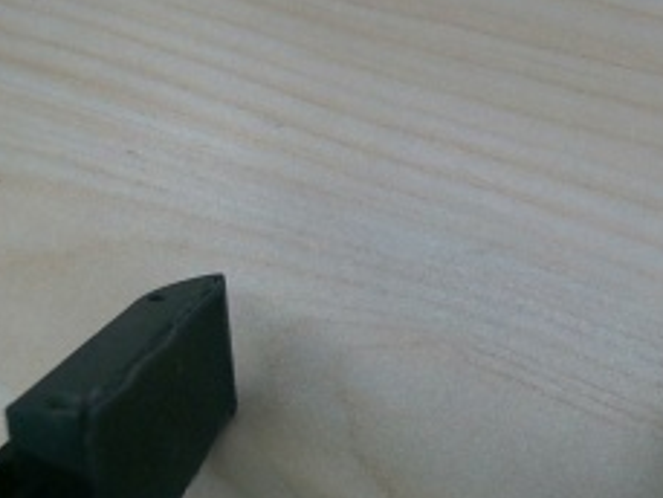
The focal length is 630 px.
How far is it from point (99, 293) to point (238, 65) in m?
0.057

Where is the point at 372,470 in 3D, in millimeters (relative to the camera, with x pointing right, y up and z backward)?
(6, -34, -95)

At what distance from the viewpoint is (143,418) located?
2.69 inches

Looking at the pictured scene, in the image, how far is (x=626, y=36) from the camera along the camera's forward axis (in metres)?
0.132

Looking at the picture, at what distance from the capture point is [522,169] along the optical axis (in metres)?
0.118

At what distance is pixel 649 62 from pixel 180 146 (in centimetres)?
10.0

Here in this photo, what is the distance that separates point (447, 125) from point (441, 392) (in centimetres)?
5.5

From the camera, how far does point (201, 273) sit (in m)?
0.117

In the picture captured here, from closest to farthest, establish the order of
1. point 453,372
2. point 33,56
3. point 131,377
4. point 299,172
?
1. point 131,377
2. point 453,372
3. point 299,172
4. point 33,56

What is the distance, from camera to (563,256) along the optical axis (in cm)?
10.8

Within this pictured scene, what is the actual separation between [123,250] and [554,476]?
84 mm

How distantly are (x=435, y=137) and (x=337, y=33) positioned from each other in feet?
0.122

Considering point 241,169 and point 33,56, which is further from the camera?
point 33,56

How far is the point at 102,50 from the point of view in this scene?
15.0cm

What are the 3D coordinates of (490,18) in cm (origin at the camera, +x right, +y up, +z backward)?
(3.6, 5.2, -14.0)

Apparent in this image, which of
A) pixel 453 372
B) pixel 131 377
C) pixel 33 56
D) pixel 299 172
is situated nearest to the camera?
pixel 131 377

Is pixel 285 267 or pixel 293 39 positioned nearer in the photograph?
pixel 285 267

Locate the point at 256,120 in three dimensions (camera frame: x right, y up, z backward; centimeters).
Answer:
(-1.5, 2.6, -13.4)

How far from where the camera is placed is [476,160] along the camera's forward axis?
0.397 feet

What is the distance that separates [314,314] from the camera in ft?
0.359

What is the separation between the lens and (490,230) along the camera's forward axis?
0.370 feet

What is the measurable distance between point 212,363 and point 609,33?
0.111 metres
